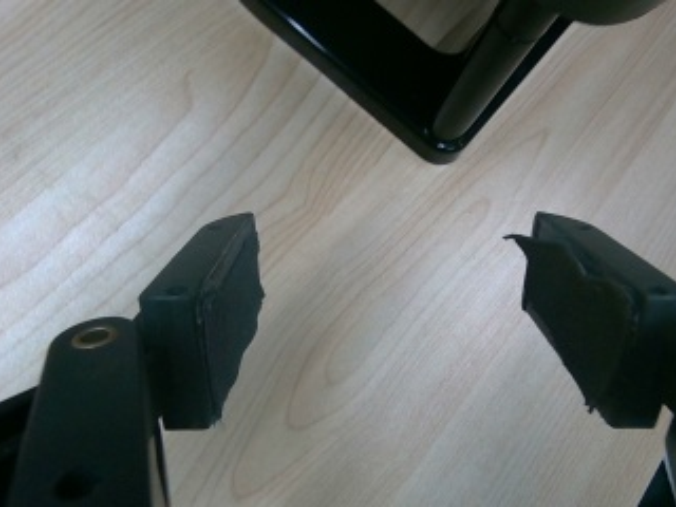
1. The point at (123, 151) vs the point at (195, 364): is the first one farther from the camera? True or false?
true
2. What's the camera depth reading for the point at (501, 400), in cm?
about 18.4 cm
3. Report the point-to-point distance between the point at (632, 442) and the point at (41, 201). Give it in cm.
about 25.8 cm
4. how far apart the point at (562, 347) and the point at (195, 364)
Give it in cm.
about 7.1 cm
